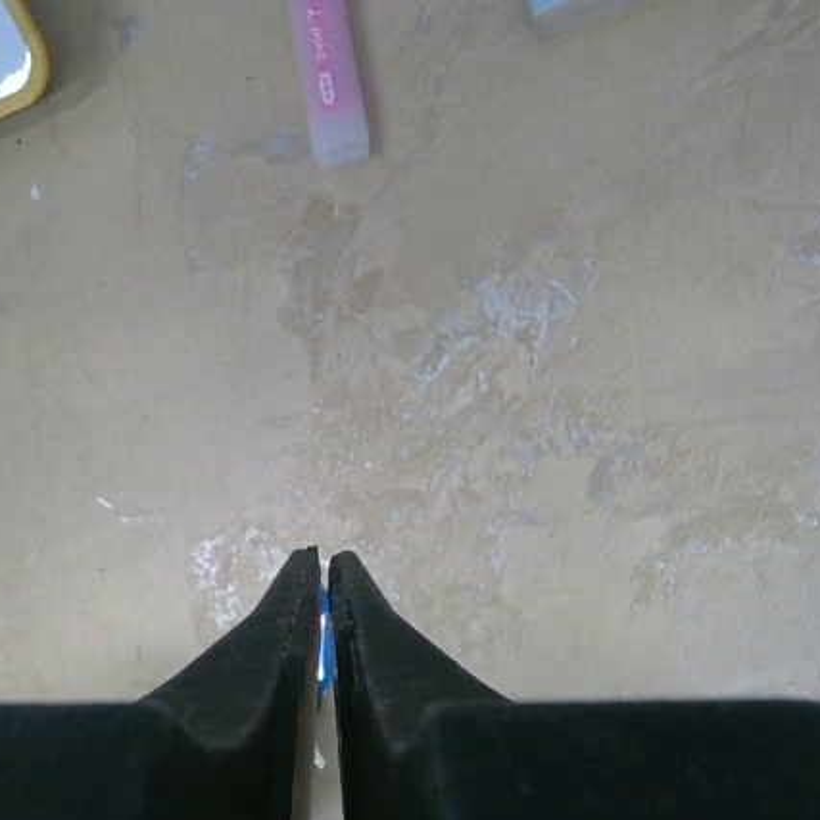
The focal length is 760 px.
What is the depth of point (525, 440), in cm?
29.4
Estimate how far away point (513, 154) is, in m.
0.29
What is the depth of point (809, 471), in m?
0.26
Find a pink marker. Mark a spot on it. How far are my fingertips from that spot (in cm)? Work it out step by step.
Where the fingertips would meet: pixel (314, 551), depth ≈ 15.0 cm
Pink marker: pixel (335, 148), depth ≈ 29.9 cm
Ahead = object depth - fingertip depth = 29.9 - 15.0 = 14.9 cm
Right of the fingertips ≈ 0.7 cm
Down from the fingertips ≈ -14.4 cm
Total distance = √(ahead² + right² + down²) = √(14.9² + 0.7² + (-14.4)²) = 20.7 cm
